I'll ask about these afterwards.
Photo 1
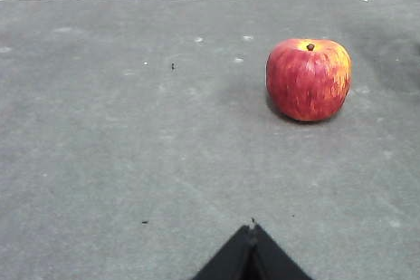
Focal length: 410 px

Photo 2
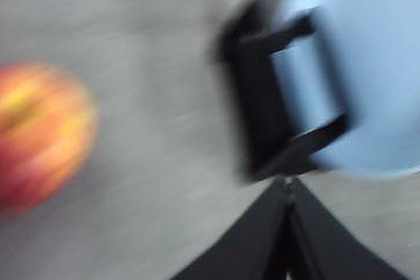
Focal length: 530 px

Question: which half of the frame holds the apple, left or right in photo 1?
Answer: right

